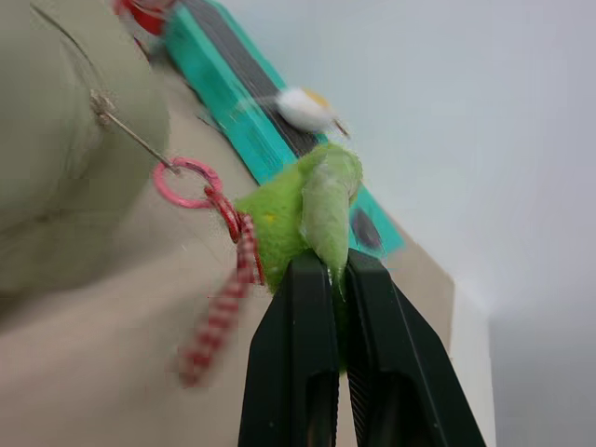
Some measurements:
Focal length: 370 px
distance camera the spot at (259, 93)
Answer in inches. 19.1 inches
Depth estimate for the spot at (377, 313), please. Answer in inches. 2.7 inches
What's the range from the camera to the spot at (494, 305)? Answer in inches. 25.5 inches
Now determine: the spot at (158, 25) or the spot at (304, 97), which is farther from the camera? The spot at (304, 97)
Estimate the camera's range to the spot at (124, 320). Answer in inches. 9.6 inches
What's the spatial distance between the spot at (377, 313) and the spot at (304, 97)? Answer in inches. 17.3 inches
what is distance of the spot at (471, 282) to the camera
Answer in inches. 25.5 inches
